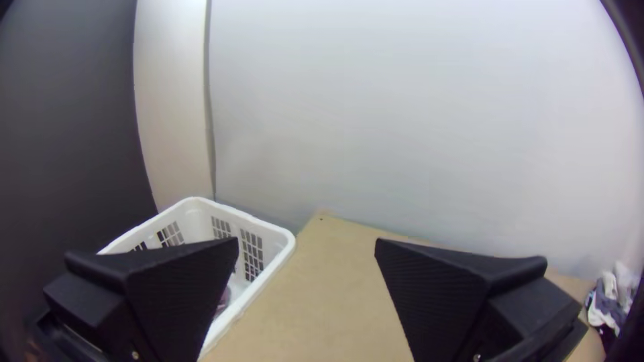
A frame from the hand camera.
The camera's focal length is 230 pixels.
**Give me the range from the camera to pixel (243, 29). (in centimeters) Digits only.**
50

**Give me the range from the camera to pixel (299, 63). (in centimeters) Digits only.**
49

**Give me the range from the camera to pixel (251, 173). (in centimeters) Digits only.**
68

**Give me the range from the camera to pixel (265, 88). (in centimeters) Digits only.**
55

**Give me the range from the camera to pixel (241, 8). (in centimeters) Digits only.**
48

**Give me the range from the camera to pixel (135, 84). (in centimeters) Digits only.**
79

